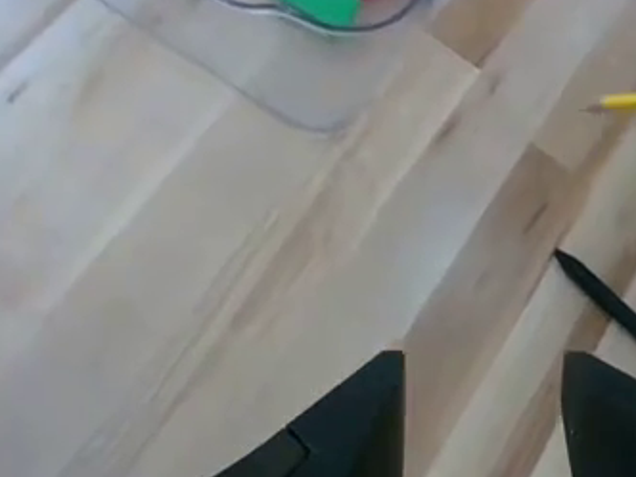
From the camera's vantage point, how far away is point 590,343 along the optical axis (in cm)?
29.5

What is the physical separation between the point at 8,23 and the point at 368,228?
0.19 metres

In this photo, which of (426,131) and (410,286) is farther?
(426,131)

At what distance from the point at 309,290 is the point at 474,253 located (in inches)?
3.30

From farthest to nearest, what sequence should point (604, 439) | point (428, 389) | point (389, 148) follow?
1. point (389, 148)
2. point (428, 389)
3. point (604, 439)

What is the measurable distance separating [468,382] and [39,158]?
0.723 ft

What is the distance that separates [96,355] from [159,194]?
0.251ft

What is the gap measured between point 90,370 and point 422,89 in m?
0.21

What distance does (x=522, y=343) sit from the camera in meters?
0.29

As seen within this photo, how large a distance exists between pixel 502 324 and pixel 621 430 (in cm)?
23.0

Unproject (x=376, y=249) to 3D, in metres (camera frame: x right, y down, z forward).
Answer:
(0.029, 0.006, 0.303)

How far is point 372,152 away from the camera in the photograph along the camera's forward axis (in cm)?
31.7

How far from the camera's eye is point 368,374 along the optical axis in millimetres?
94

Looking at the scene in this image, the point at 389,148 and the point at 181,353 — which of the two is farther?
the point at 389,148

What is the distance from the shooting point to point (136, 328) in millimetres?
288

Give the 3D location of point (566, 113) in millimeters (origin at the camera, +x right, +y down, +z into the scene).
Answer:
(137, -70, 329)

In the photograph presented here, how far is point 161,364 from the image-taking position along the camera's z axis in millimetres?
284

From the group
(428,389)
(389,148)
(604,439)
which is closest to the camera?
(604,439)

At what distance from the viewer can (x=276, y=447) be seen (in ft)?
0.23

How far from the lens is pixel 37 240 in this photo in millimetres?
297

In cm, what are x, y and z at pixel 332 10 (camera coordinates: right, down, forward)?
(0.9, -11.7, 33.1)

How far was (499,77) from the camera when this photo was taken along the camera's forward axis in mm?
333
